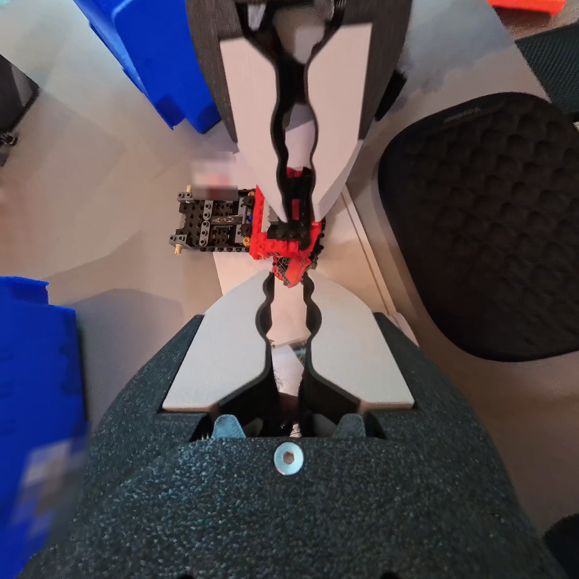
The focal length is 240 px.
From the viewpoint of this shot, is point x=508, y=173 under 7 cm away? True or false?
False.
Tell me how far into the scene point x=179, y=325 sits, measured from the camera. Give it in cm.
About 21.1 cm.
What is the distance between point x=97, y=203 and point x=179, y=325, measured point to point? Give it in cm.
About 16.6 cm.
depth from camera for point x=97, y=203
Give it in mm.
About 254 mm.
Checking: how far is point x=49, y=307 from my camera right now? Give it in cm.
About 20.2 cm.
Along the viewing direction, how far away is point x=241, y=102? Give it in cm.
About 12.3 cm.
